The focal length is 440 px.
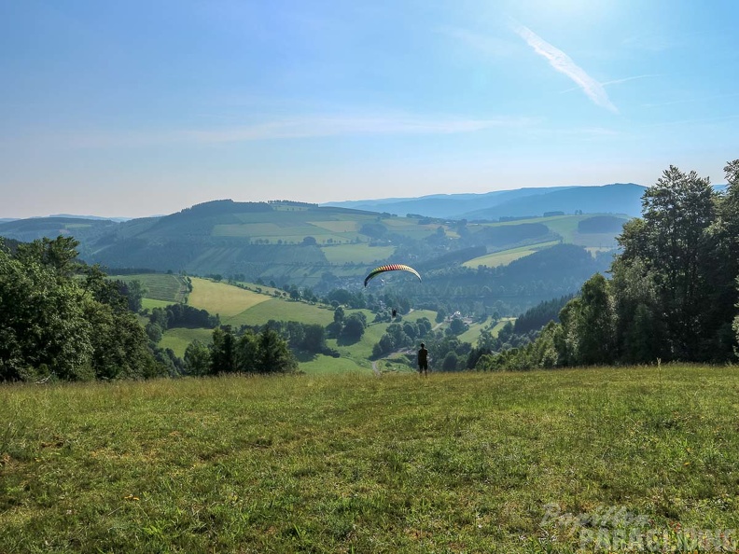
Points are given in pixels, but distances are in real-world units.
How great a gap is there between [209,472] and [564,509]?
722 centimetres

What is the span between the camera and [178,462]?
34.0 ft

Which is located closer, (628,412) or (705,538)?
(705,538)

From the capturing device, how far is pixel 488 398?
1645cm

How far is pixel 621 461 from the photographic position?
382 inches

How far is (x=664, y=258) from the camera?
1780 inches

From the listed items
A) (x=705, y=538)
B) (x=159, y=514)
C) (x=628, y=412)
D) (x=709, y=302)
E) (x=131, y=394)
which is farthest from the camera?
(x=709, y=302)

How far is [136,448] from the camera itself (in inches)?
435

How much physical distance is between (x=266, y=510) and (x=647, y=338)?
42.9m

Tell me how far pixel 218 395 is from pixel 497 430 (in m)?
10.9

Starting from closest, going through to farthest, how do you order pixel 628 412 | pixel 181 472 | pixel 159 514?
pixel 159 514 → pixel 181 472 → pixel 628 412

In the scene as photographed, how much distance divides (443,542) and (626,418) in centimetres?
828

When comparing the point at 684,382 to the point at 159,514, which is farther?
the point at 684,382

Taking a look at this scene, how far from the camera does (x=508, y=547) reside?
6.84 m

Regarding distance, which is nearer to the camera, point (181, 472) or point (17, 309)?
point (181, 472)

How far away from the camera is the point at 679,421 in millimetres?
12008

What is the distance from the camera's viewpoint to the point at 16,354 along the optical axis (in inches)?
1262

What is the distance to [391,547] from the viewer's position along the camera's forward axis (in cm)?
695

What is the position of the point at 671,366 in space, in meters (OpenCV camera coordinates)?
(17.17, 5.07, 25.06)

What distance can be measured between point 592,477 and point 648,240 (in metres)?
46.0

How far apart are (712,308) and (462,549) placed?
145 ft

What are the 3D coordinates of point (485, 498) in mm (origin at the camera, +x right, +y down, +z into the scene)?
(2208, 4212, 8375)

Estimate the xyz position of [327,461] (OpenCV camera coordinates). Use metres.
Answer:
(-0.98, 4.35, 10.39)
